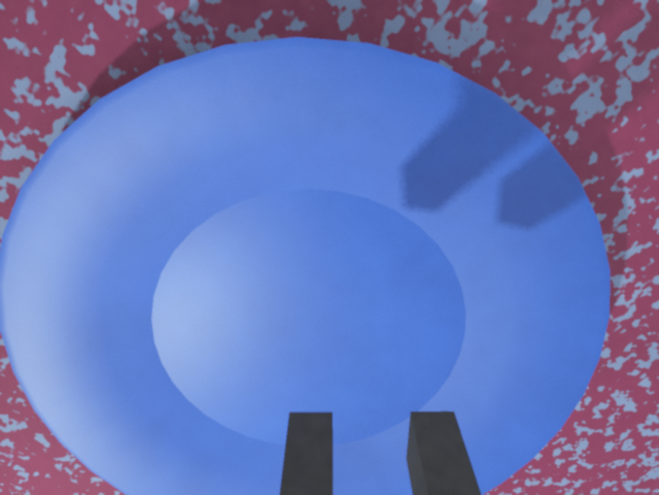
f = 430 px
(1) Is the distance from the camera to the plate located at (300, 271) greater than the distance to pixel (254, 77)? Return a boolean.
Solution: true
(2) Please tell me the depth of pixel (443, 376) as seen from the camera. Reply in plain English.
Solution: I'd estimate 212 millimetres.
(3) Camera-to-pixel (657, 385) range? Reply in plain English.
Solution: Approximately 223 millimetres.
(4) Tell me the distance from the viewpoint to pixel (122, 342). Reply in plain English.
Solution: It's about 193 millimetres away.
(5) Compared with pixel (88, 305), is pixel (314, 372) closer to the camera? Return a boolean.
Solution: false
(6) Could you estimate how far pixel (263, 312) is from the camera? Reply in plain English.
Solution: Depth: 193 millimetres.
